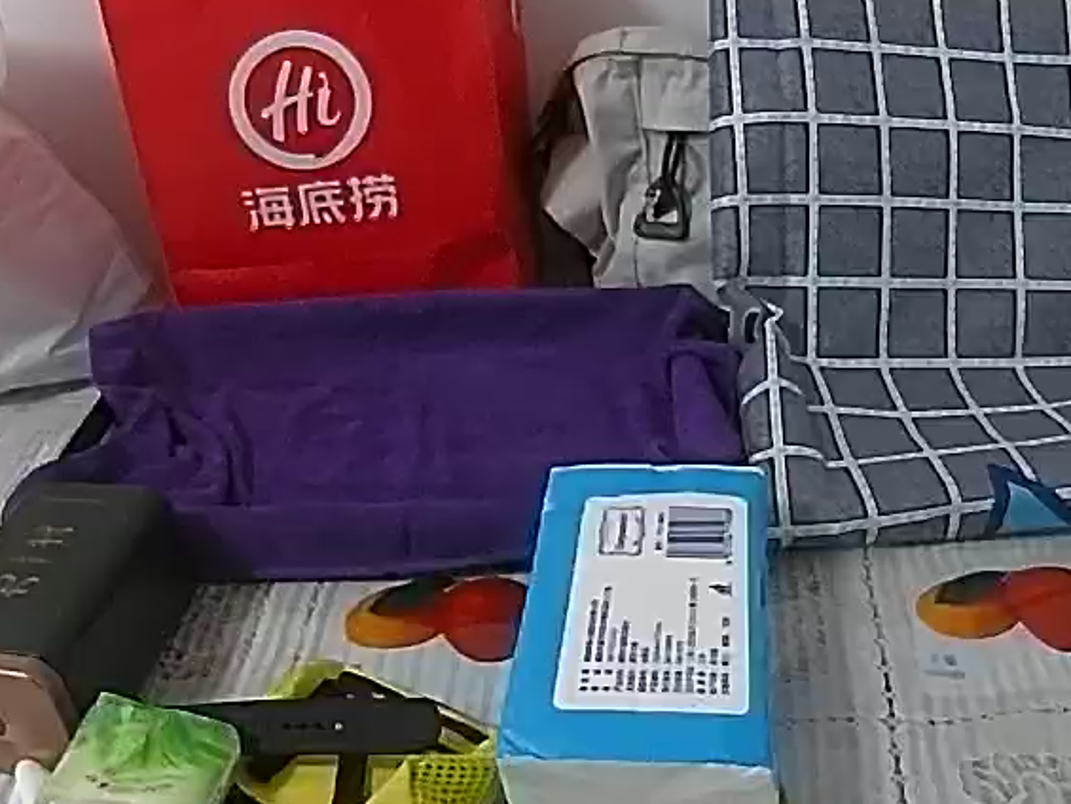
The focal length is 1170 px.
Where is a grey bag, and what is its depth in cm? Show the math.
Pixel: (634, 107)
Endpoints: (627, 27), (627, 285)
Apparent size = 285 - 27 = 258 px
Actual size ≈ 15.1 cm
Distance = focal length * actual size / apparent size = 1170 * 15.1 / 258 = 68.5 cm
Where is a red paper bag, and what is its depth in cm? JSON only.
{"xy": [319, 55], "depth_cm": 60.7}
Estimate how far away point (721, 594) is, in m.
0.411
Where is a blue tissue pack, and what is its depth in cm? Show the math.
Pixel: (634, 740)
Endpoints: (512, 663), (768, 663)
Apparent size = 768 - 512 = 256 px
Actual size ≈ 8.6 cm
Distance = focal length * actual size / apparent size = 1170 * 8.6 / 256 = 39.3 cm
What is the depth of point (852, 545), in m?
0.513
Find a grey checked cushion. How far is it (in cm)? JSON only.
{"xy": [950, 182], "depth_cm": 58.0}
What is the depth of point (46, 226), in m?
0.638
